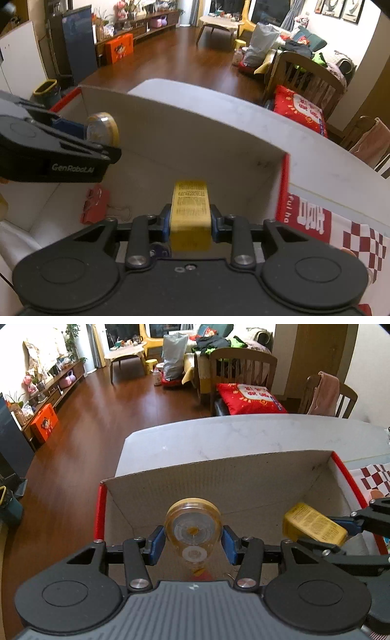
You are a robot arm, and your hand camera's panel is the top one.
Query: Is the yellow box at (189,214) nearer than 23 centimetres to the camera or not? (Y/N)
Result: Y
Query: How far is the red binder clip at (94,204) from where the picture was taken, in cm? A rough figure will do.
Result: 20 centimetres
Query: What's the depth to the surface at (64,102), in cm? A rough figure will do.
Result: 18 centimetres
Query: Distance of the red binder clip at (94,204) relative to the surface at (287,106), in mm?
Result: 905 millimetres
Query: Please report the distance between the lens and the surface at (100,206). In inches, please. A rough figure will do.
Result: 8 inches
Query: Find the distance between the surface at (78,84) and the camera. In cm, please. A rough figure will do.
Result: 161 centimetres
